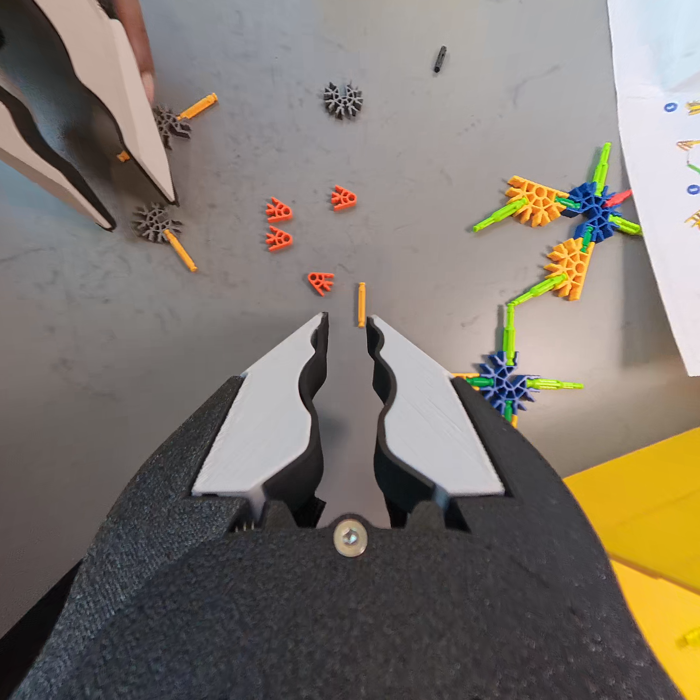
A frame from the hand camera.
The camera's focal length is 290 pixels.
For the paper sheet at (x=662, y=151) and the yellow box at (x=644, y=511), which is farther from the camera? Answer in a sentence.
Given the paper sheet at (x=662, y=151) and the yellow box at (x=644, y=511), the farther one from the lens is the paper sheet.
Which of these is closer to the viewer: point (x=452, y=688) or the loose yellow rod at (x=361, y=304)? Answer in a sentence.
Of point (x=452, y=688) and the loose yellow rod at (x=361, y=304), the lower depth value goes to point (x=452, y=688).
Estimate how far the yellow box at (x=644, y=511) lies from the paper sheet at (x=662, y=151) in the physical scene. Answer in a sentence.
The Euclidean distance from the paper sheet at (x=662, y=151) to the yellow box at (x=644, y=511) measures 22.0 cm.
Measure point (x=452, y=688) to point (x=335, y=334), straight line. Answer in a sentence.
distance from point (x=452, y=688) to point (x=335, y=334) is roughly 14.5 cm
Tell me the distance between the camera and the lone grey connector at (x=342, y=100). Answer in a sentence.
The lone grey connector at (x=342, y=100) sits 17.2 cm from the camera.
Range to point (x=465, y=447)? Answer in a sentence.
In this image, the depth of point (x=465, y=447) is roughly 7.3 cm.
